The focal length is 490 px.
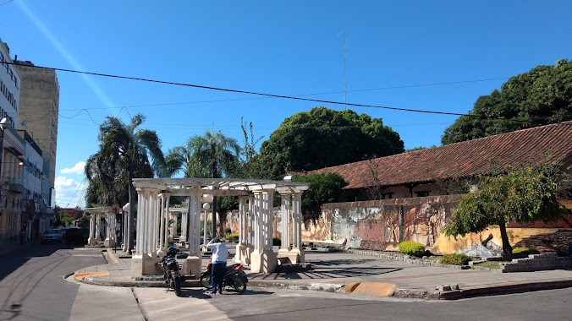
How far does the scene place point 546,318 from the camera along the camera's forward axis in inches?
342

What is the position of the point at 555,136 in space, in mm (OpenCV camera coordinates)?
(12718, -1138, 23141)

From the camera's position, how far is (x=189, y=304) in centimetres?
1098

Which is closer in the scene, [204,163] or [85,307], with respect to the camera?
[85,307]

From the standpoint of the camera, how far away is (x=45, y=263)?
22.6m

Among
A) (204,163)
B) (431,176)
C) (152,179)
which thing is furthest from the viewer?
(204,163)

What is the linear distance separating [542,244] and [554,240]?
0.42 meters

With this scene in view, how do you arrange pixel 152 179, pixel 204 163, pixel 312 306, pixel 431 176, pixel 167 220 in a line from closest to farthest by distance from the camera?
pixel 312 306 < pixel 152 179 < pixel 167 220 < pixel 431 176 < pixel 204 163

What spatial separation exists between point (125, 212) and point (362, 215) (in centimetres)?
1428

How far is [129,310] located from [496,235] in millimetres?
14396

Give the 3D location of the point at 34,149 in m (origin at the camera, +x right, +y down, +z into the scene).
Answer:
(-28.99, -1.32, 56.47)

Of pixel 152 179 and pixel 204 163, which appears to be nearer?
pixel 152 179

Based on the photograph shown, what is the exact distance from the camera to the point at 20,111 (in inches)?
2574

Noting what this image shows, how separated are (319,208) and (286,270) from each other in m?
16.3

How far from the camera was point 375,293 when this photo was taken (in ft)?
40.5

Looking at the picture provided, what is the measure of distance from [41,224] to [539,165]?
2659 inches

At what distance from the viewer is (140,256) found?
1528 centimetres

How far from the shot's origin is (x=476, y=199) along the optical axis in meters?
17.3

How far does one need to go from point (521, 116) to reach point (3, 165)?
40.9 metres

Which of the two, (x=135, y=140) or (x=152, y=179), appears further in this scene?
(x=135, y=140)

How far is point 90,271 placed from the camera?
1789 centimetres

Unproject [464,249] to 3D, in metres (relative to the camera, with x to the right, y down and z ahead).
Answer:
(7.30, 3.64, 20.00)

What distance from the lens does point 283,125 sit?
54.0m
